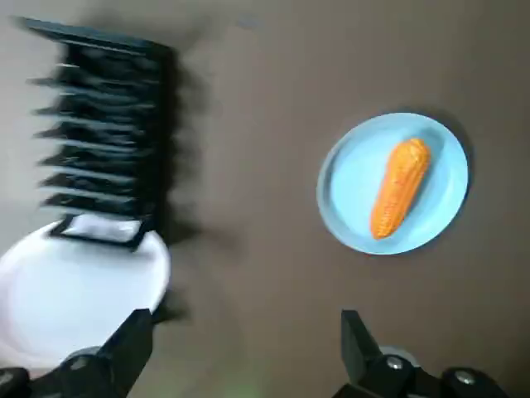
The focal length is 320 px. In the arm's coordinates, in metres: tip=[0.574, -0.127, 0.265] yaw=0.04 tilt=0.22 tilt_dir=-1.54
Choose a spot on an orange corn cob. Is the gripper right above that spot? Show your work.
Orange corn cob: pixel (407, 165)
Going straight down, the gripper lands at: (260, 172)
Error right in the image ≈ 0.169 m
Error up in the image ≈ 0.019 m
Image right, in the arm's axes = (cos(yaw), sin(yaw)) = (cos(0.04), sin(0.04)) = (0.999, 0.040)
Image up, in the arm's axes = (-sin(yaw), cos(yaw)) = (-0.040, 0.999)
Move = error right × image right + error up × image up = 0.169 × (0.999, 0.040) + 0.019 × (-0.040, 0.999) = (0.168, 0.026) m
Goal = tip + move = (0.574, -0.127) + (0.168, 0.026) = (0.742, -0.101) m
Distance to move = √(0.168² + 0.026²) = 0.170 m
Lined up (within 0.02 m)? 0.170 ≥ 0.02, so no
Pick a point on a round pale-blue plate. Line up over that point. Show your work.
Round pale-blue plate: pixel (352, 173)
Going straight down, the gripper lands at: (260, 172)
Error right in the image ≈ 0.118 m
Error up in the image ≈ -0.001 m
Image right, in the arm's axes = (cos(yaw), sin(yaw)) = (cos(0.04), sin(0.04)) = (0.999, 0.040)
Image up, in the arm's axes = (-sin(yaw), cos(yaw)) = (-0.040, 0.999)
Move = error right × image right + error up × image up = 0.118 × (0.999, 0.040) + (-0.001) × (-0.040, 0.999) = (0.118, 0.004) m
Goal = tip + move = (0.574, -0.127) + (0.118, 0.004) = (0.692, -0.123) m
Distance to move = √(0.118² + 0.004²) = 0.118 m
Lined up before moving (within 0.02 m)? 0.118 ≥ 0.02, so no
